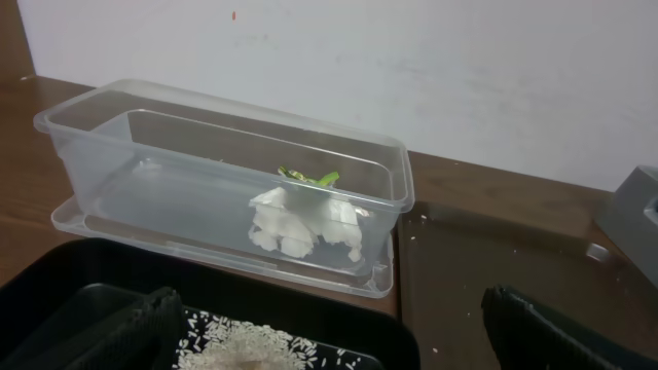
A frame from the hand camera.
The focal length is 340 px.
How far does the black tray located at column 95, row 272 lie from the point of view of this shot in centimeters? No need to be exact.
About 26 cm.

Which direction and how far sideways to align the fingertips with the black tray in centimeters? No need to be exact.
Left by 19 cm.

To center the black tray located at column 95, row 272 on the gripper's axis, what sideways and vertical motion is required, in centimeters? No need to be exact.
Left by 19 cm, down by 10 cm.

